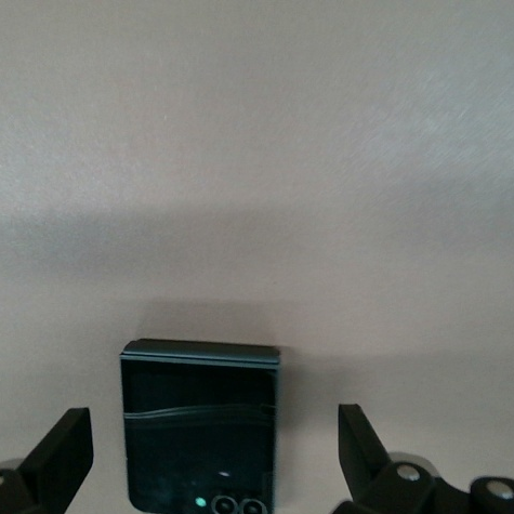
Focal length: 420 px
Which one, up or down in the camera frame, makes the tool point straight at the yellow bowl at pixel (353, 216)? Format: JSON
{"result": null}
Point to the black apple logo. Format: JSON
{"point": null}
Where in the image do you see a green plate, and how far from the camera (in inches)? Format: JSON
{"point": null, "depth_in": null}
